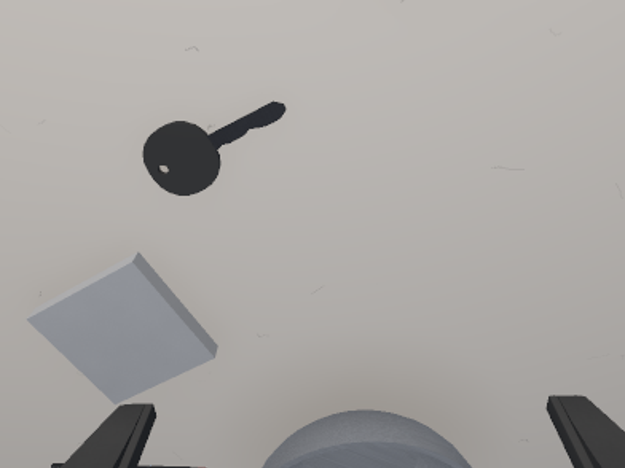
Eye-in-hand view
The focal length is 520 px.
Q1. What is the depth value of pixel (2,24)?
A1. ~18.3 cm

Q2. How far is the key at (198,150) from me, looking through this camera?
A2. ~19.9 cm

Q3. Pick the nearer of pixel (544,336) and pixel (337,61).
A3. pixel (337,61)

